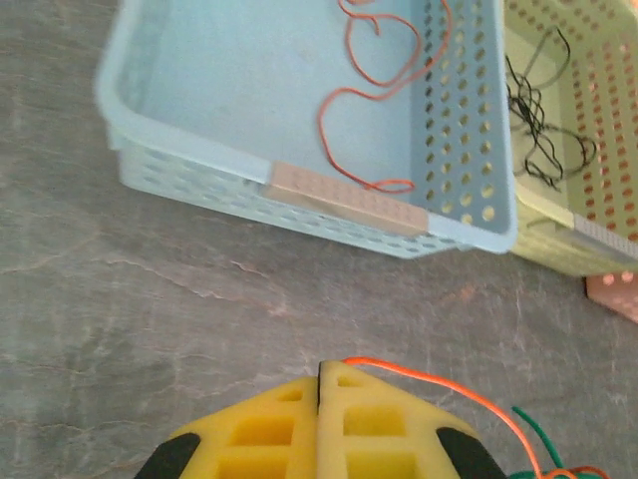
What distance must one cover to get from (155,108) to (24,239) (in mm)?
96

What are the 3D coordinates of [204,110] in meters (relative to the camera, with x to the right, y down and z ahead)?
(-0.066, -0.078, 0.236)

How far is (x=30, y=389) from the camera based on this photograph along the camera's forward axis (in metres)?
0.17

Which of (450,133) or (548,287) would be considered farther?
(548,287)

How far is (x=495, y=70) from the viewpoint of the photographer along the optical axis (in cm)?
25.1

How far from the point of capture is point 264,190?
157mm

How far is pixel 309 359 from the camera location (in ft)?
0.76

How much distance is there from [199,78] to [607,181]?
0.38m

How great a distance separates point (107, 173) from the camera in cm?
20.4

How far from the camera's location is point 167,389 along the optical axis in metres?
0.19

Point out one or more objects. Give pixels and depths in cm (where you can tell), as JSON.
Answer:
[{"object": "blue basket", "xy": [349, 200], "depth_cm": 16.5}, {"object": "orange cable", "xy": [452, 385]}]

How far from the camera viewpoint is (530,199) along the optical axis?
0.761ft

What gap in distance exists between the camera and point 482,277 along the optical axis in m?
0.32

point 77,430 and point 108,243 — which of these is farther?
point 108,243

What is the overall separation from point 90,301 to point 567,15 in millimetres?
510

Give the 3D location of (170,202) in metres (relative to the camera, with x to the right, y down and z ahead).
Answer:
(-0.079, -0.021, 0.216)

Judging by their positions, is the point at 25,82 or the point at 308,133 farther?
the point at 308,133

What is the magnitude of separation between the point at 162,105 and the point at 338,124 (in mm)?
119
